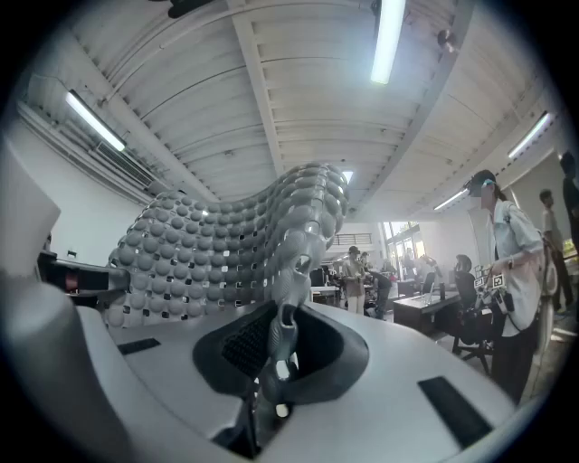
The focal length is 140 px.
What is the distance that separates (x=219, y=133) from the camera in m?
1.36

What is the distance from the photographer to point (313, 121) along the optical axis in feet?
4.30

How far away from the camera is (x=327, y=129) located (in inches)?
55.18

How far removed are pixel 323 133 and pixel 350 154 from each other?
0.55m

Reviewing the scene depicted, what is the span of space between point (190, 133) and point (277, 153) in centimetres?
116.8

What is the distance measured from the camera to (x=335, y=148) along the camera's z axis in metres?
1.66

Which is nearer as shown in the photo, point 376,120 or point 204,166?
point 376,120

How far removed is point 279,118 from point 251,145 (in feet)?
1.70

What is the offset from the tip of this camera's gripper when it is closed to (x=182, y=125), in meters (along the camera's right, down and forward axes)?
(-1.280, -1.356, 1.025)

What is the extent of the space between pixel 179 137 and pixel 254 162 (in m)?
1.12

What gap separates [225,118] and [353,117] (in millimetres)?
1460

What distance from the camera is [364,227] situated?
314.6cm

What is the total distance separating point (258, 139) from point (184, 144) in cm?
104.9

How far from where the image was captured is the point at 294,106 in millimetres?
1138

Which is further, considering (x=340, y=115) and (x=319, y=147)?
(x=319, y=147)

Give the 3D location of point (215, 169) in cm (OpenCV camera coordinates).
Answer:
(-119.2, -103.6, 195.6)

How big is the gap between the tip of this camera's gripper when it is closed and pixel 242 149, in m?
2.07

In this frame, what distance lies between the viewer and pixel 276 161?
173.9cm

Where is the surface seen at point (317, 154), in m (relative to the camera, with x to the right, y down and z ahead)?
(0.421, -1.132, 1.776)

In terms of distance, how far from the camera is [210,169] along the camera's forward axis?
6.343 ft

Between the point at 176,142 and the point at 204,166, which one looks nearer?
the point at 176,142

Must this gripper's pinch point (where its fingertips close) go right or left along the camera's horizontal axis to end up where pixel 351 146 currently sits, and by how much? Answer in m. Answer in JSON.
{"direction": "right", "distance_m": 0.873}

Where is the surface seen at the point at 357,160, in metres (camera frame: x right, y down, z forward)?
(1.067, -1.118, 1.827)

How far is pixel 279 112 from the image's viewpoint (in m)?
1.21
